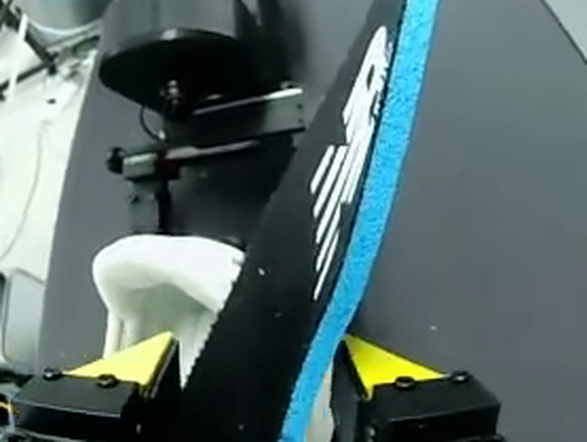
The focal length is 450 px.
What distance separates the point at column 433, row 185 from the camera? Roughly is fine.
About 25 cm.
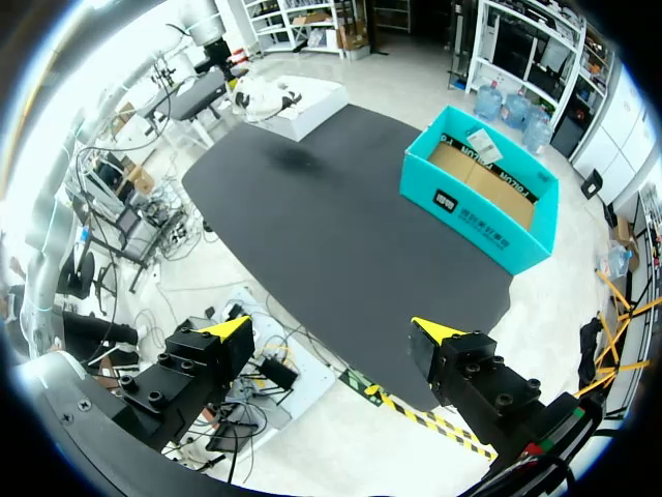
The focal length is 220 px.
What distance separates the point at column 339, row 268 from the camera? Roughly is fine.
About 51 cm.
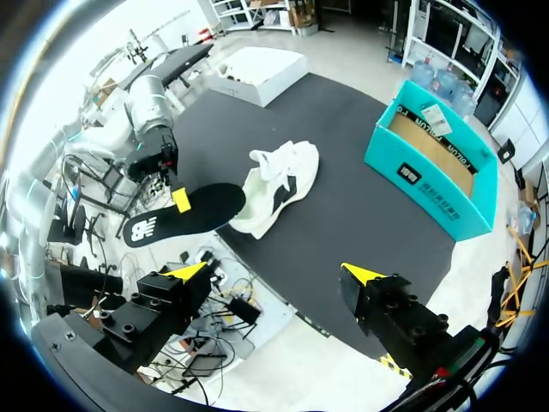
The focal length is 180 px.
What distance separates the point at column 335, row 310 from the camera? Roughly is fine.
About 36 cm.
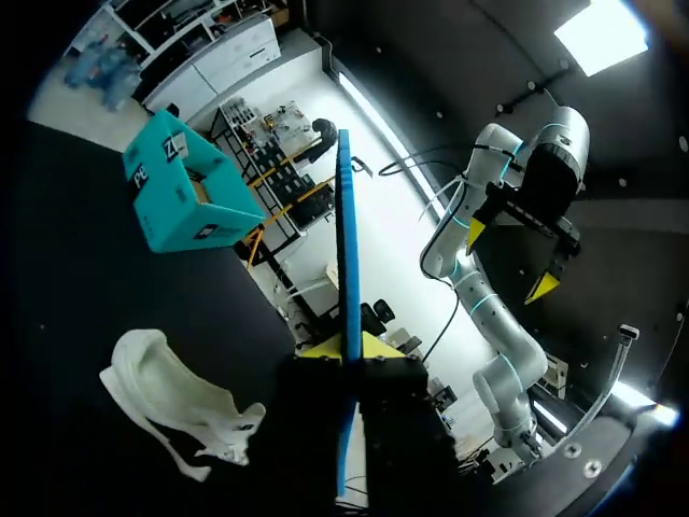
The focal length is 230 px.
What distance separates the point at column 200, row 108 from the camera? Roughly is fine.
About 212 cm.
